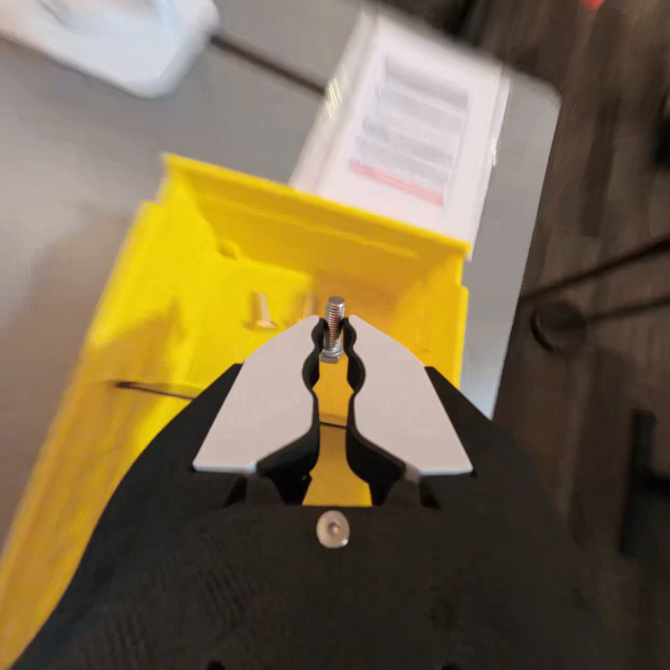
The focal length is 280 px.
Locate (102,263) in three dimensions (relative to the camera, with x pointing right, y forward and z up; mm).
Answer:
(-212, 256, 65)

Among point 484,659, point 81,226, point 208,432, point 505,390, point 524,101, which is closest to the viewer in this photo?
point 484,659

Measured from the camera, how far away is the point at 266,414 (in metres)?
0.077

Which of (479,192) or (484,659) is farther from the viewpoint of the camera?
(479,192)

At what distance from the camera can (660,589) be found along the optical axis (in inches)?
40.56

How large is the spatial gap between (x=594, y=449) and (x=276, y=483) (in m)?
1.509

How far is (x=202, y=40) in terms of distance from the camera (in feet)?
1.057

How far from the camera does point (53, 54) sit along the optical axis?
0.937ft

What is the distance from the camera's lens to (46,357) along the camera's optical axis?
9.24 inches

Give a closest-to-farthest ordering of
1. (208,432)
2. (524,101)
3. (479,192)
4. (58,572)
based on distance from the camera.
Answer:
(208,432), (58,572), (479,192), (524,101)

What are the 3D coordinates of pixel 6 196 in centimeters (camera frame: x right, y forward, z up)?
(-29.7, 25.4, 12.5)

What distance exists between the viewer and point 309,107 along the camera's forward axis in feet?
1.074

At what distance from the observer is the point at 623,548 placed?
40.82 inches

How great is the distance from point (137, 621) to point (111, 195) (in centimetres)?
34.3

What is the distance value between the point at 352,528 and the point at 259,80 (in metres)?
0.437

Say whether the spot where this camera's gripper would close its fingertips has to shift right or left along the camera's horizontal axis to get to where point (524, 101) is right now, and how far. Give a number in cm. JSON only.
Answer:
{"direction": "right", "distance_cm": 26.0}

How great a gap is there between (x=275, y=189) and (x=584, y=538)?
151.8 centimetres

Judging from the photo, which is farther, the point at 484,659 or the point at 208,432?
the point at 208,432

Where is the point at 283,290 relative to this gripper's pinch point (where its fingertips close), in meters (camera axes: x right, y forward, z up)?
(-0.050, 0.130, 0.037)

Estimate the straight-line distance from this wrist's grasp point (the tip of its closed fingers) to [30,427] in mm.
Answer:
267

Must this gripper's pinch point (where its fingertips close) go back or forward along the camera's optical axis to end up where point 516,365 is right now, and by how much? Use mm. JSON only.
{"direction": "forward", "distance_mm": 974}

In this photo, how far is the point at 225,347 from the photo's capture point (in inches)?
10.09

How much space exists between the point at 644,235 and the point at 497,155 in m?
1.645

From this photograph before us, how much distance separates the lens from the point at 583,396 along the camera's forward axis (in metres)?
1.135

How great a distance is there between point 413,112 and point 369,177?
11.7 centimetres

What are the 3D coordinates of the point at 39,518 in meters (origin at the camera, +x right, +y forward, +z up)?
(-0.144, 0.137, -0.090)

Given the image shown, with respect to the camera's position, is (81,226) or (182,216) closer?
(182,216)
